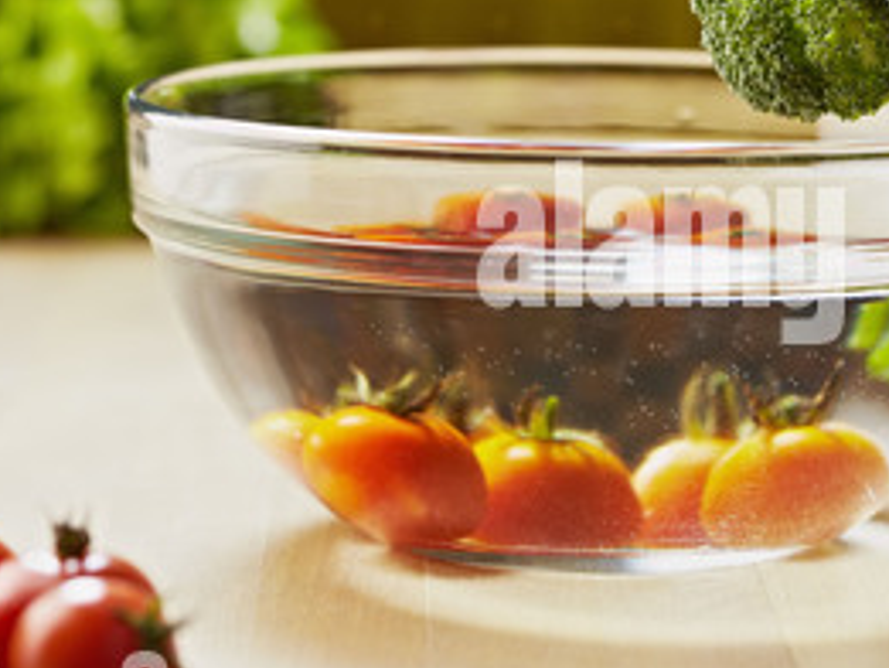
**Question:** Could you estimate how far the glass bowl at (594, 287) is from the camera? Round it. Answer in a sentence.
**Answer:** The range from the camera to the glass bowl at (594, 287) is 27 inches.

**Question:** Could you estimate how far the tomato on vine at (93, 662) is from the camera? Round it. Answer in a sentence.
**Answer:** The range from the camera to the tomato on vine at (93, 662) is 24 inches.

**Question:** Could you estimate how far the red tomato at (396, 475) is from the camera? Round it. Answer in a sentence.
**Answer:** The range from the camera to the red tomato at (396, 475) is 28 inches.

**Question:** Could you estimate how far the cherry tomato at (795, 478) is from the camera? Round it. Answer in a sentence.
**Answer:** The range from the camera to the cherry tomato at (795, 478) is 28 inches.

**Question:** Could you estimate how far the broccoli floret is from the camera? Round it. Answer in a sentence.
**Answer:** The range from the camera to the broccoli floret is 27 inches.

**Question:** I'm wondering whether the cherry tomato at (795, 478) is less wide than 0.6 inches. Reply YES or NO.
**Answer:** NO.

